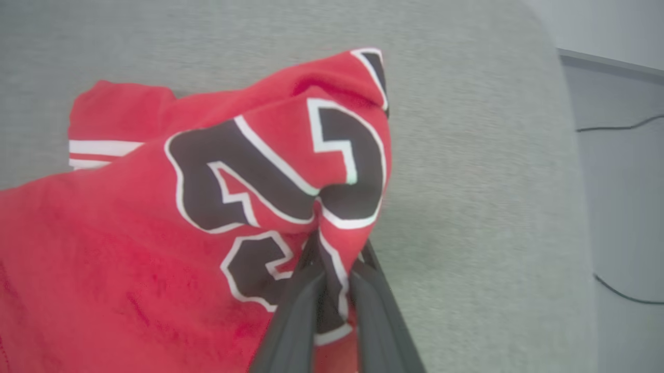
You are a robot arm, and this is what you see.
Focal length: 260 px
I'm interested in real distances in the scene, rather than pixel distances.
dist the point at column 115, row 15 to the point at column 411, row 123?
Between the point at column 115, row 15 and the point at column 411, row 123, the distance is 27.0 cm.
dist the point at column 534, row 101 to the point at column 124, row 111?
Between the point at column 534, row 101 and the point at column 124, row 111, the distance is 34.6 cm.
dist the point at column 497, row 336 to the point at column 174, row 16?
Between the point at column 497, row 336 and the point at column 174, row 16, the distance is 36.6 cm.
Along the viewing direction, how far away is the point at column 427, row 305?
The point at column 427, row 305 sits 18.0 cm from the camera.
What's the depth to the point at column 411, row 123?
The depth of the point at column 411, row 123 is 21.4 cm.
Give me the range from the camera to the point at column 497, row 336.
From the viewpoint of this photo, the point at column 497, row 336 is 18.3 cm away.
